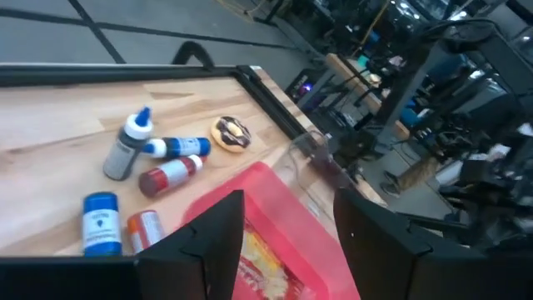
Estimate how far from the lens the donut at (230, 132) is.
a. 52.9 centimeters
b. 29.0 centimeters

a.

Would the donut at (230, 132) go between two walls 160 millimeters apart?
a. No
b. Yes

b.

